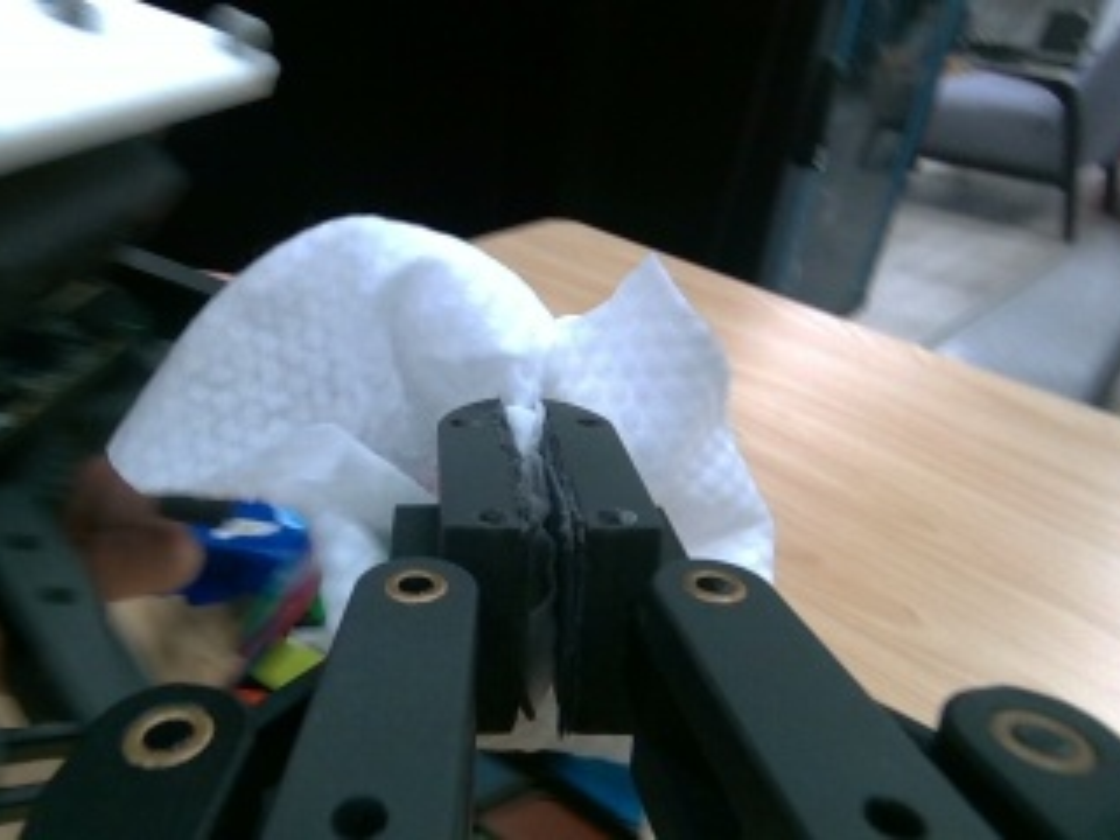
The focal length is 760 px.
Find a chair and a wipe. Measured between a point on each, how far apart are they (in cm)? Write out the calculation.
Chair: at (1048, 85), depth ≈ 246.2 cm
Wipe: at (365, 348), depth ≈ 13.5 cm
Offset across the image ≈ 222.5 cm
Depth offset = 246.2 − 13.5 = 232.7 cm
Straight-line distance = √(offset across the image² + depth offset²) = √(222.5² + 232.7²) = 322.0 cm
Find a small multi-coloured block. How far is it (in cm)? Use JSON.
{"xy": [250, 544], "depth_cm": 26.3}
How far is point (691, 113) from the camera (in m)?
1.323
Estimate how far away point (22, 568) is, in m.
0.089
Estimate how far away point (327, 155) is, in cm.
116.0
